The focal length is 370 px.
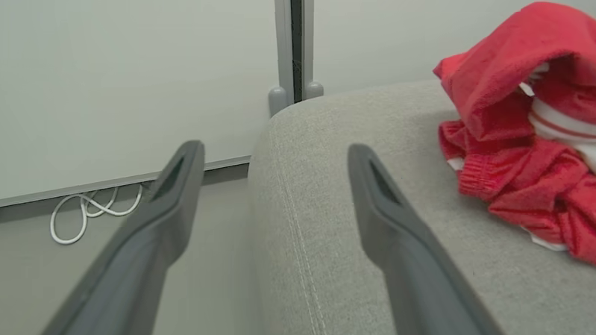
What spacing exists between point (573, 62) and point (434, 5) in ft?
1.889

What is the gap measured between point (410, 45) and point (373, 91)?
0.339 meters

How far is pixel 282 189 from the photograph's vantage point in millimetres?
368

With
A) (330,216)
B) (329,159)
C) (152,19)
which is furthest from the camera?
(152,19)

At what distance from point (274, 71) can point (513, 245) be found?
56.0 cm

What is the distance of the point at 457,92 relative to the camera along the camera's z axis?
272 mm

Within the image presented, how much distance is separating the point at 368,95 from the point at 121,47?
0.446m

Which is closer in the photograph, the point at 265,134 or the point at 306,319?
the point at 306,319

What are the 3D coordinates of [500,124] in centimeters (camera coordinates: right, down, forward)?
(14.0, -3.0, 25.4)

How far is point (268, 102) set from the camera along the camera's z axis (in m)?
0.762

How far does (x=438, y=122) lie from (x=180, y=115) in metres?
0.517

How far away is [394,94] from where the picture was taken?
464mm

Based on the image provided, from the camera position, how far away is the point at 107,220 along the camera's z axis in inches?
31.08

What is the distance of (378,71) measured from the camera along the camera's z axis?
0.784 m

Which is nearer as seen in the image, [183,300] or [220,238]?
[183,300]

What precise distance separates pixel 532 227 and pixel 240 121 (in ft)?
1.981

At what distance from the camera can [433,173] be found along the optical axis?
0.324 meters

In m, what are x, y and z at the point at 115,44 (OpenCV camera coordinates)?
(-0.323, -0.217, 0.609)

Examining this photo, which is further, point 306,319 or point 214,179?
point 214,179

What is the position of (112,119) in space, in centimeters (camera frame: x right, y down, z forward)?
(-36.6, -9.3, 69.3)

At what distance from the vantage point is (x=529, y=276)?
243 mm

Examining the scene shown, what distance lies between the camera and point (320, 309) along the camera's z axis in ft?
0.854

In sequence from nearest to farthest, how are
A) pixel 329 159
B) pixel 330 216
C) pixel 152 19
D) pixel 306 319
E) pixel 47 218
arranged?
pixel 306 319 → pixel 330 216 → pixel 329 159 → pixel 152 19 → pixel 47 218
